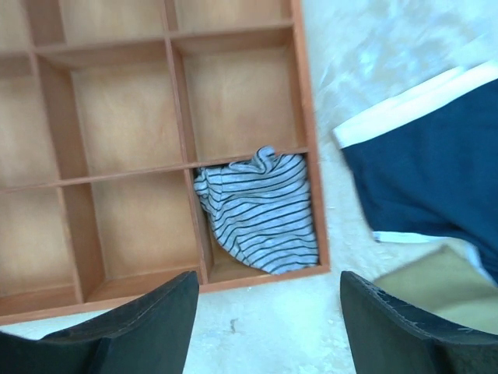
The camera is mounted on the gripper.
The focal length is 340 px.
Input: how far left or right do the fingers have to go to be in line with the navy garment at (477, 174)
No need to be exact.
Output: right by 0.18 metres
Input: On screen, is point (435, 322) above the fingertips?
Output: no
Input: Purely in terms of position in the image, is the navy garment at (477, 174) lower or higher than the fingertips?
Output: higher
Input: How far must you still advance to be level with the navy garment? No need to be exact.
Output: about 0.14 metres
